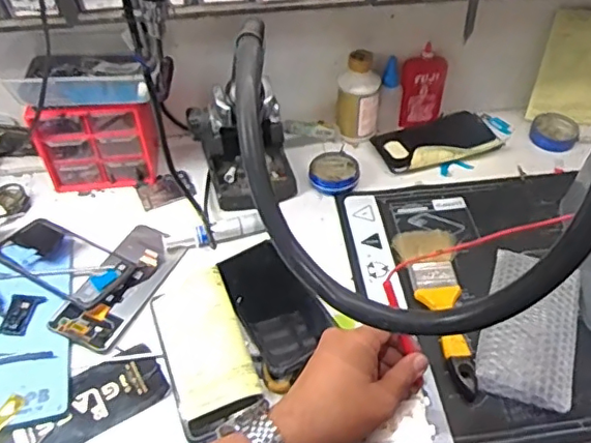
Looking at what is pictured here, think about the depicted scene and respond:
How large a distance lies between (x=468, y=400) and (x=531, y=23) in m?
0.481

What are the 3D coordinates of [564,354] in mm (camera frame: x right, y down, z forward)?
(258, 127, 561)

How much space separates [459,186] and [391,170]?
0.087 metres

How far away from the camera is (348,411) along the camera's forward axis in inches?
18.51

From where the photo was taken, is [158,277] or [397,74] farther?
[397,74]

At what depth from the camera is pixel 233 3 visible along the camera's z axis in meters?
0.582

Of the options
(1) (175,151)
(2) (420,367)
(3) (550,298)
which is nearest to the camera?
(2) (420,367)

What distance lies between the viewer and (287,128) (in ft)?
2.493

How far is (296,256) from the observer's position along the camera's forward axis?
1.360 feet

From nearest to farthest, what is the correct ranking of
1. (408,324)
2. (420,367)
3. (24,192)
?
(408,324) → (420,367) → (24,192)

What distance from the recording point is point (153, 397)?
1.863 ft

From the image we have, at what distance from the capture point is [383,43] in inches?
29.35

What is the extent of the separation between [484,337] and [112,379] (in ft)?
1.194

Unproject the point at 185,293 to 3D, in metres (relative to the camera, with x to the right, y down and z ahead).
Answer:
(-0.111, 0.073, 0.605)

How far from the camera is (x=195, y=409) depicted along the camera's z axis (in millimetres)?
538

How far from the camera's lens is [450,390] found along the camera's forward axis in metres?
0.556

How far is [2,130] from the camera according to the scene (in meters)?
0.773

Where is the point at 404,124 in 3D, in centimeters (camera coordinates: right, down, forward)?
(14.9, -13.3, 81.0)

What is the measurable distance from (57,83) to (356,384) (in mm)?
442

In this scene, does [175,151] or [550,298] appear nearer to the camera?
[550,298]

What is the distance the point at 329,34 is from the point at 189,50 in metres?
0.177

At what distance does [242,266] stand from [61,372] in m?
0.307

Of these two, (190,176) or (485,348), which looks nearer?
(485,348)
